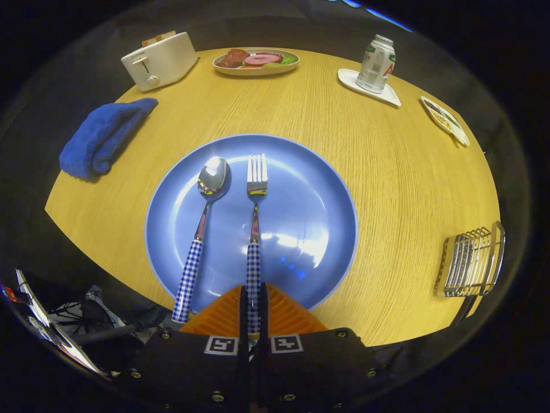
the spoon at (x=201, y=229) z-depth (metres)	0.163
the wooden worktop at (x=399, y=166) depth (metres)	0.220
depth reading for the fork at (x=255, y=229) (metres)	0.171
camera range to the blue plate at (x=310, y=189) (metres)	0.196
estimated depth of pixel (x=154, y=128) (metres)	0.244
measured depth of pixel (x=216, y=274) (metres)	0.164
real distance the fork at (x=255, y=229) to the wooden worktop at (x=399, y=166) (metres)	0.222
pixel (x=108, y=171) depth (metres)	0.214
